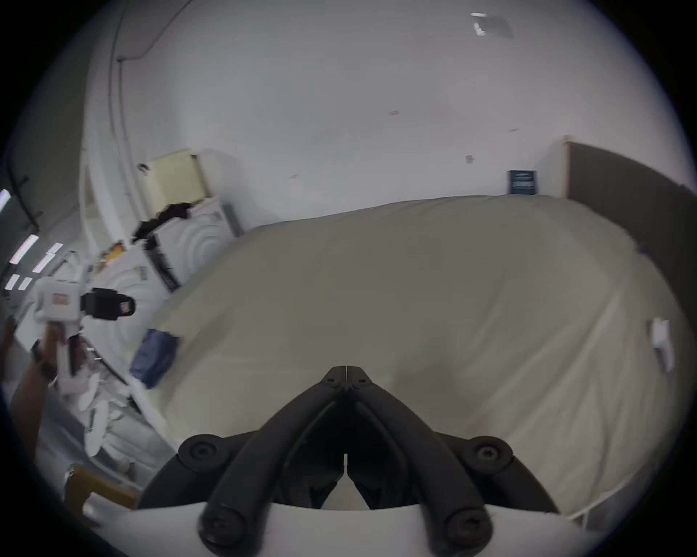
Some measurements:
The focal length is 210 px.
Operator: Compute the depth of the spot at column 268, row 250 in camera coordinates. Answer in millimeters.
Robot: approximately 850 mm
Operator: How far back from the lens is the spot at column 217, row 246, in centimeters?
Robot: approximately 122.4 cm
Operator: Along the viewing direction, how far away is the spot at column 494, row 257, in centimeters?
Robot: approximately 42.2 cm
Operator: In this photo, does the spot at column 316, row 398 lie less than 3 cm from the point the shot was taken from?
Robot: no
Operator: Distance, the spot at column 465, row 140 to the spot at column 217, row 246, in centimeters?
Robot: approximately 160.5 cm
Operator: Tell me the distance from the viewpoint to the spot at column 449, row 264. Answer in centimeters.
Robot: approximately 45.3 cm
